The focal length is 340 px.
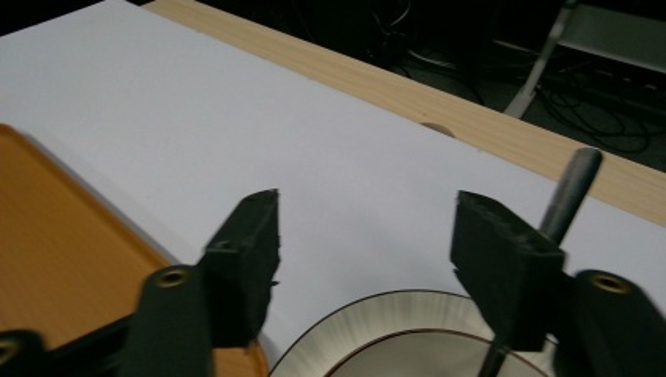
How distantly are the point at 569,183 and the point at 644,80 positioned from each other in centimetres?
192.3

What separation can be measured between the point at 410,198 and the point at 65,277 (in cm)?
25.3

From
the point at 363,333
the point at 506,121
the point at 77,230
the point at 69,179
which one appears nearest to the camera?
the point at 363,333

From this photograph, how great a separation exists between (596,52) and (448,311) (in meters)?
1.537

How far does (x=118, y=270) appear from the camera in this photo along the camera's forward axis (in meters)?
0.232

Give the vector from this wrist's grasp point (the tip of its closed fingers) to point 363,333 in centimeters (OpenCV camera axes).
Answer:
(0.8, 7.3, 7.3)

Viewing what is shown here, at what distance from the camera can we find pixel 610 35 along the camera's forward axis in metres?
1.216

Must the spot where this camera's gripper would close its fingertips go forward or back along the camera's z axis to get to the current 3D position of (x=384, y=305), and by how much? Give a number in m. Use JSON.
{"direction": "forward", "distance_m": 0.078}

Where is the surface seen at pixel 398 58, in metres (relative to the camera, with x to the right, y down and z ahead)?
(0.310, -0.611, 1.609)

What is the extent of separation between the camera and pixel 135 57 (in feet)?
1.397

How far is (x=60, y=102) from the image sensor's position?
36.7 cm

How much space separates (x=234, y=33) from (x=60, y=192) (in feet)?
1.073

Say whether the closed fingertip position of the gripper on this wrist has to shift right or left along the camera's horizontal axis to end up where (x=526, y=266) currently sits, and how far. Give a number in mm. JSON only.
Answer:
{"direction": "right", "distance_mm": 30}

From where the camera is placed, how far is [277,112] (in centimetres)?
34.9

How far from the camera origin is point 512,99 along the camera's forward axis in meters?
1.480

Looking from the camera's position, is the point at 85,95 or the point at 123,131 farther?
the point at 85,95

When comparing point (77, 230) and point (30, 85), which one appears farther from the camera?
point (30, 85)

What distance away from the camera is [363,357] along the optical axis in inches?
5.25

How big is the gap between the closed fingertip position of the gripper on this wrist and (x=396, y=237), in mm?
147

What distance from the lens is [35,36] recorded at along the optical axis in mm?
467

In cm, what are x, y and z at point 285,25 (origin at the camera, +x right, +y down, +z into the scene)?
(-19.4, -66.5, 139.2)

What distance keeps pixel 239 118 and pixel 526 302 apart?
12.53 inches

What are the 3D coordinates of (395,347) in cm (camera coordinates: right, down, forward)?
(2.5, 6.4, 13.6)

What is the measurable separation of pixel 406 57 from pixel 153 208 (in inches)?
62.16

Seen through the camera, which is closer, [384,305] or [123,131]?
[384,305]

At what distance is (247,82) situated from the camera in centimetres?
38.4

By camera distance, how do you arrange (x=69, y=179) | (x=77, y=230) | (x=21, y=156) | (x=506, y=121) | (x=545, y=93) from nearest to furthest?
(x=77, y=230)
(x=69, y=179)
(x=21, y=156)
(x=506, y=121)
(x=545, y=93)
